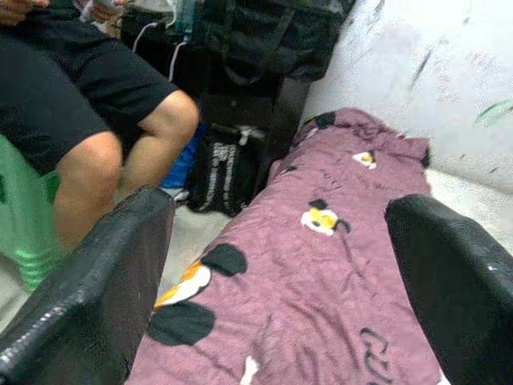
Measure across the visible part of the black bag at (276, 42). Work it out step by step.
Actual size ≈ 45.5 cm
Endpoints: (200, 42), (336, 42)
Apparent size = 336 − 200 = 136 px
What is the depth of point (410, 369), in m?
0.464
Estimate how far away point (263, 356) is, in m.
0.414
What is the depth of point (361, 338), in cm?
48.9
